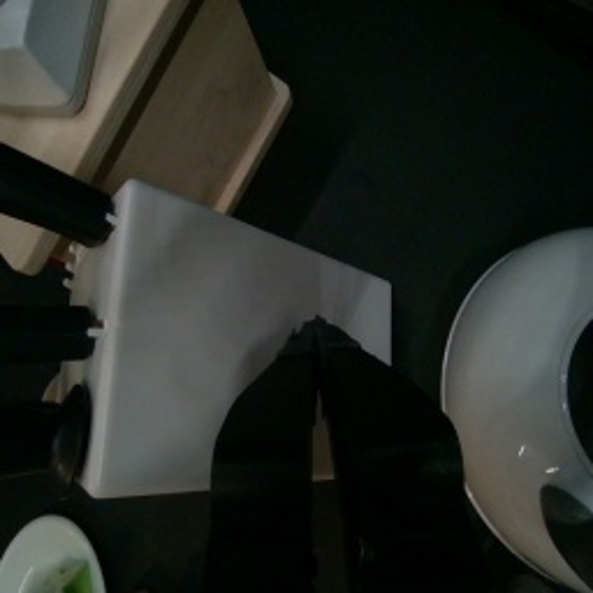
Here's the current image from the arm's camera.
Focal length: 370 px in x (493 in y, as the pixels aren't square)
Estimate the real-world distance between point (448,142) and point (59,540).
12.6 inches
Estimate the real-world distance between point (515,218) and point (309,230).
4.5 inches
Estimate the real-world distance between point (31,489) and point (318,177).
10.6 inches
Work out how far point (515,218) is from the camera's viewpoint.
7.6 inches
Looking at this photo, what's the depth of point (318,177)?
9.1 inches
